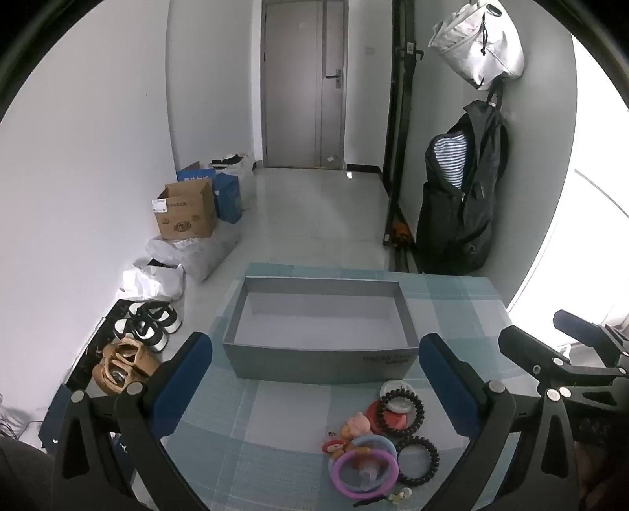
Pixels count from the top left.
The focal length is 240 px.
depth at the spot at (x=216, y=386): 21.4 centimetres.
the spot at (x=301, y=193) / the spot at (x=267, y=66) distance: 142.0 centimetres.
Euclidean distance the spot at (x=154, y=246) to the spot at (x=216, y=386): 96.3 centimetres.
